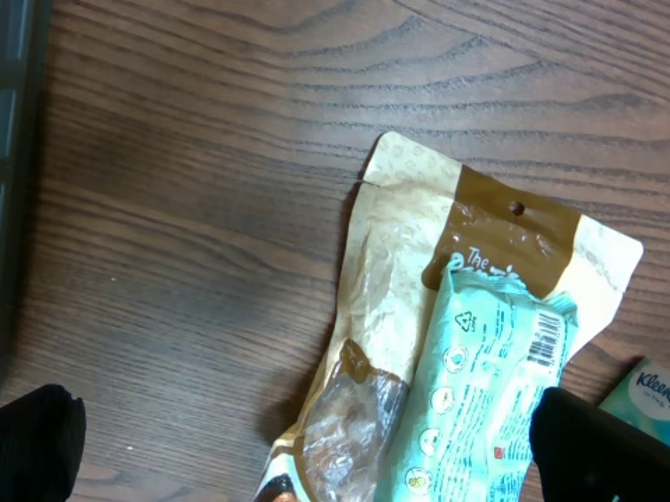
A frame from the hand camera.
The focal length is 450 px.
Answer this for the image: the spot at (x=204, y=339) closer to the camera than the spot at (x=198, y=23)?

No

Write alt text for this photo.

A teal packet lies on top of a brown and cream pouch on a dark wood-grain surface.

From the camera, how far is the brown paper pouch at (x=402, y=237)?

The depth is 21.6 centimeters.

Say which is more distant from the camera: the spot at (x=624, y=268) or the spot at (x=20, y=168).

The spot at (x=624, y=268) is further away.

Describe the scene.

A brown and cream pouch with a hang hole lies on a wood-grain surface, with a teal packet bearing a barcode on top of it. Part of a green Kleenex package shows at the right edge, and a dark grey object with compartments or slots is cut off at the left. Two black gripper tips poke in near the bottom corners.

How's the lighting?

Fairly bright on the right, dimmer on the left.

